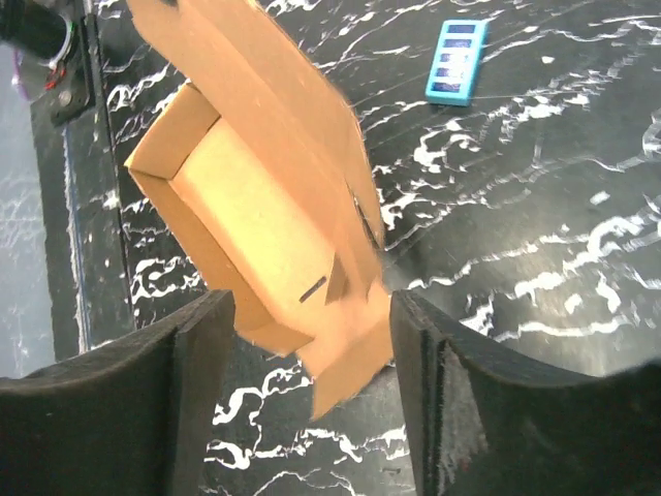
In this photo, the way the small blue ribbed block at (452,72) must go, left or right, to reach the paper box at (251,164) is left.
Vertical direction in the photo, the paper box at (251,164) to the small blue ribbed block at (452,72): up.
